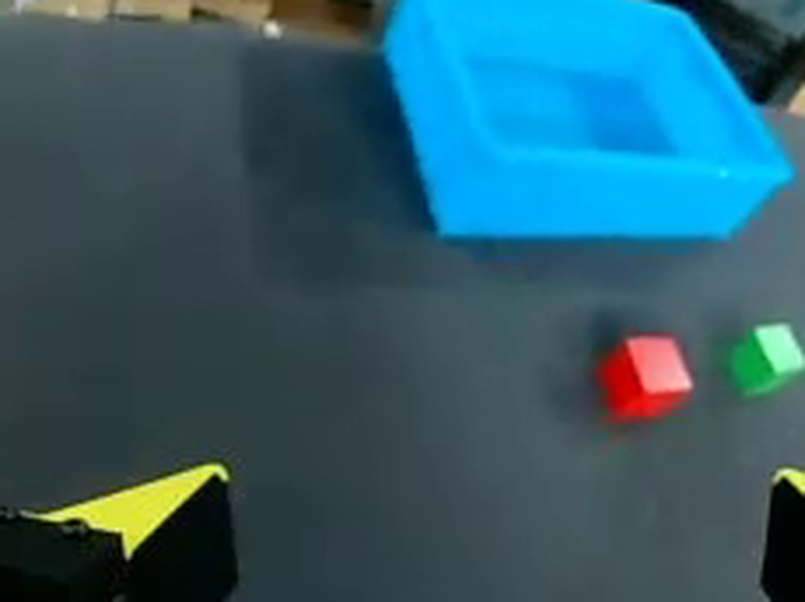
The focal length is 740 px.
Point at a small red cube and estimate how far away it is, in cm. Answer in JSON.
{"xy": [645, 376], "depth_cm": 34.4}
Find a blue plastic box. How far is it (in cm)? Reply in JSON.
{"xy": [575, 113], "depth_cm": 51.1}
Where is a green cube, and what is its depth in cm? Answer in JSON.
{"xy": [768, 358], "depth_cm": 39.3}
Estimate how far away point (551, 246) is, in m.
0.418
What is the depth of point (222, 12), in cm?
147.9
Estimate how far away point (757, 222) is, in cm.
53.1
